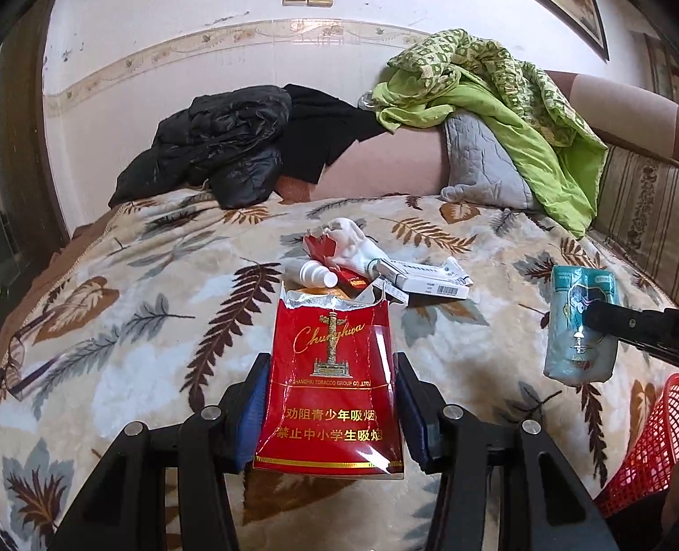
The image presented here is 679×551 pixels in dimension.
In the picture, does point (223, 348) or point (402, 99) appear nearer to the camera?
point (223, 348)

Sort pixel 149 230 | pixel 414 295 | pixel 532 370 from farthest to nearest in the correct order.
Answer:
pixel 149 230 → pixel 414 295 → pixel 532 370

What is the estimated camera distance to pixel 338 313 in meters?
0.122

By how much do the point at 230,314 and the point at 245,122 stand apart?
50.3 centimetres

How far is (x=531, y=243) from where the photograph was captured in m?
0.450

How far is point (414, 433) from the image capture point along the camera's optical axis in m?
0.074

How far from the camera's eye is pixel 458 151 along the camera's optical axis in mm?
640

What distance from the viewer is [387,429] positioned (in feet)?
0.287

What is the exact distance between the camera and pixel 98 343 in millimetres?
217

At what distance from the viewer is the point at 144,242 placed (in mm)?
408

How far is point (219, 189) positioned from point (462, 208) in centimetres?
56.1

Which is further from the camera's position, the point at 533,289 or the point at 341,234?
the point at 533,289

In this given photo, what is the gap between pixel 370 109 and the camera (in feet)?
2.287

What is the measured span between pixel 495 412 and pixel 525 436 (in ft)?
0.485

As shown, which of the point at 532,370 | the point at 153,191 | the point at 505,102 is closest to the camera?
the point at 532,370

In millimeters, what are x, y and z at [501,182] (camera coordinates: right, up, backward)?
(405, 236, -575)

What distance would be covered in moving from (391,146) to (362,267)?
514 mm

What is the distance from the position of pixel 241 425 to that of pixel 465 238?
1.562ft

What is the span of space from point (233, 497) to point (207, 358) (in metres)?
0.131

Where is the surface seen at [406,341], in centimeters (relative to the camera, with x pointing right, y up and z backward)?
(6.3, -6.2, -24.8)

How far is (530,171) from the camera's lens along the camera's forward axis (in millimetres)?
575

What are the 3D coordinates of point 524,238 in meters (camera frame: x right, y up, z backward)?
(0.384, 0.081, -0.474)
